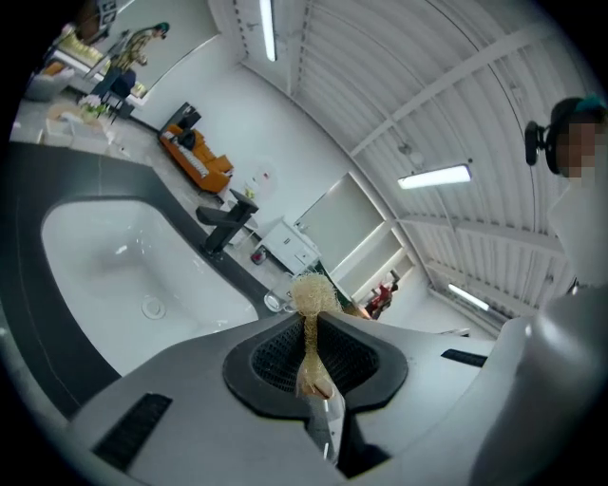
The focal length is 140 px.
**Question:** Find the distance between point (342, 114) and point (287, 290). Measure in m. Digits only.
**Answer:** 3.092

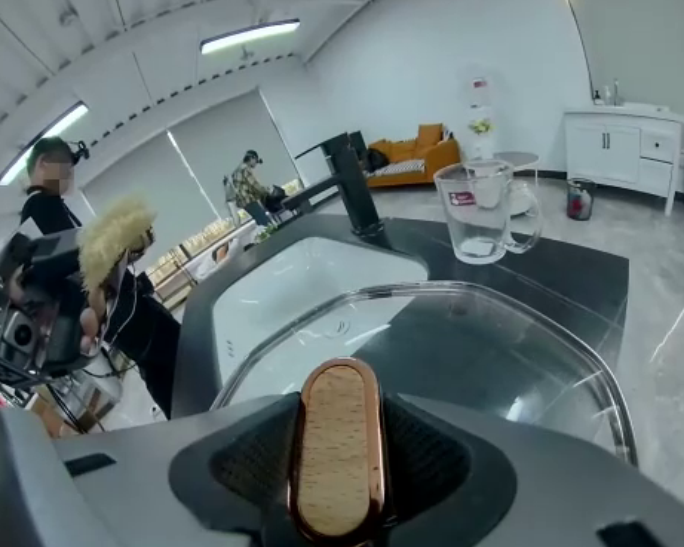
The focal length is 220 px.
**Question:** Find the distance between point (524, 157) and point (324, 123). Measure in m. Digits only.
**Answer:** 3.665

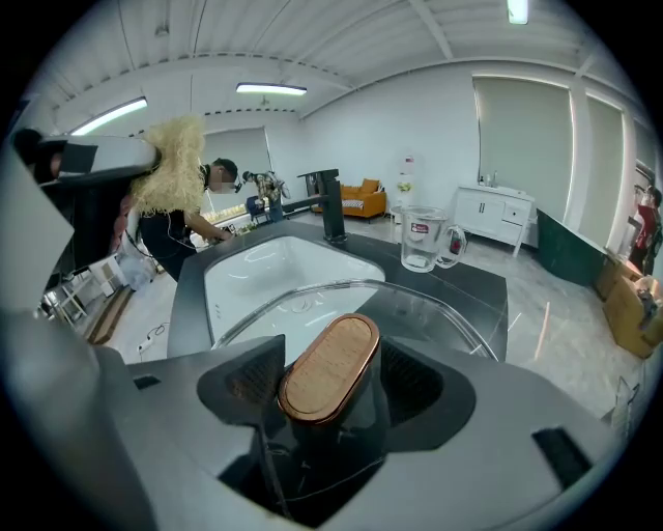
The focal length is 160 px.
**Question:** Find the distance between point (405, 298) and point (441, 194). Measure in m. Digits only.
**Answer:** 2.861

